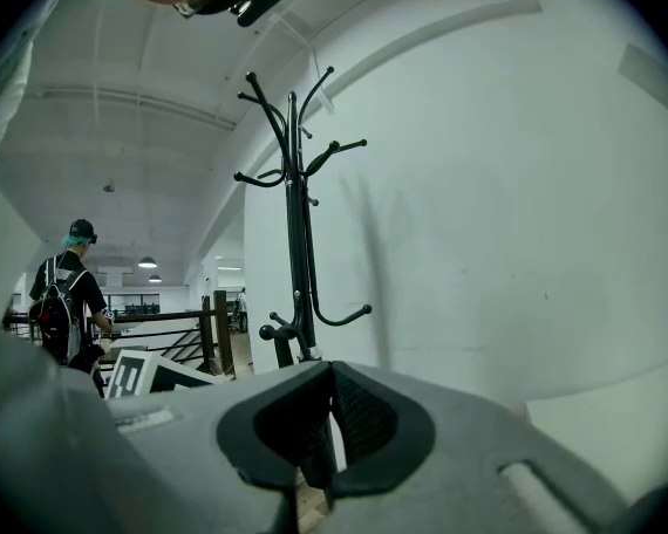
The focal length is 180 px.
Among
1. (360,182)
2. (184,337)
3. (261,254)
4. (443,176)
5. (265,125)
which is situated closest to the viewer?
(443,176)

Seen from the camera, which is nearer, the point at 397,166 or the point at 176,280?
the point at 397,166

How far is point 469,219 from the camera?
41.6cm

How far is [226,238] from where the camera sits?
15.614ft

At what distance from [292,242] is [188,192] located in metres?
4.772

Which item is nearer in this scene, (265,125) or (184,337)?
(265,125)

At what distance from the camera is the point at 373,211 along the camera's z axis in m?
0.623

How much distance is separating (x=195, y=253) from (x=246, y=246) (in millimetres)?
3405

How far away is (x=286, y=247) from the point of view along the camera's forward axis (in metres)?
0.980

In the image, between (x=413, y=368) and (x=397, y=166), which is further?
(x=397, y=166)

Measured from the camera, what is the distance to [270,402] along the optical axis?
6.0 cm

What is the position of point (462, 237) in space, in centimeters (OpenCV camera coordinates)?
(35.7, -8.5, 42.9)

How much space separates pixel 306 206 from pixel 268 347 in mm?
1024

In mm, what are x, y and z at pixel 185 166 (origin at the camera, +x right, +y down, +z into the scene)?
(-2864, -1969, 2567)

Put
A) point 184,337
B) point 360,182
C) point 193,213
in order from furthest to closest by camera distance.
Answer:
point 193,213
point 184,337
point 360,182

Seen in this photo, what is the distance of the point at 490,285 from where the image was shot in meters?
0.374

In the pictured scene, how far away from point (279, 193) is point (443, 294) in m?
1.069

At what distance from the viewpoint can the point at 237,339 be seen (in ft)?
15.141

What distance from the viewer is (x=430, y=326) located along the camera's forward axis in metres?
0.470

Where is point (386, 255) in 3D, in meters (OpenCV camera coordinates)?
(0.176, -0.038, 0.584)

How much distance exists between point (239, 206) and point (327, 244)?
5.763 feet

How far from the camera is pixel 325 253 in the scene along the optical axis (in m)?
0.771

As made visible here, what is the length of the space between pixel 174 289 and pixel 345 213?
7660mm
